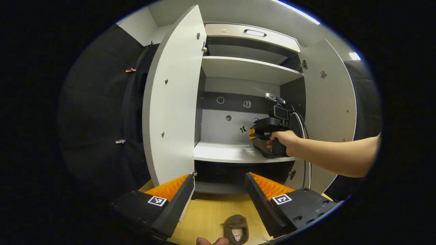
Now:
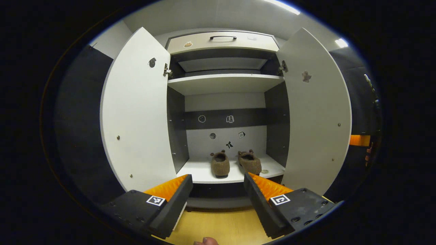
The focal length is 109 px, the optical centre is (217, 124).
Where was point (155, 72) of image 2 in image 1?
[197, 45]
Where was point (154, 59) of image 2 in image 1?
[199, 34]
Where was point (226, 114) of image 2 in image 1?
[244, 99]
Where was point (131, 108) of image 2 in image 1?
[180, 63]
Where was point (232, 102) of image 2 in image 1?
[250, 89]
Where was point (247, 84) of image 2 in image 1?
[269, 74]
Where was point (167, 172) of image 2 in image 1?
[188, 143]
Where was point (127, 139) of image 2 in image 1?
[171, 90]
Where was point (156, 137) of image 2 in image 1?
[188, 103]
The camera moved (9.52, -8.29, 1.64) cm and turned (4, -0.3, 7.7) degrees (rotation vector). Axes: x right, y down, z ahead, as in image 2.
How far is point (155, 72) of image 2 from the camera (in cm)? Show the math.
In image 1: (197, 45)
Lens distortion: too large to triangulate
Depth by eye ≈ 26.8 cm
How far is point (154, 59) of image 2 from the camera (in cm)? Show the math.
In image 1: (199, 34)
Lens distortion: too large to triangulate
Depth by eye ≈ 24.3 cm
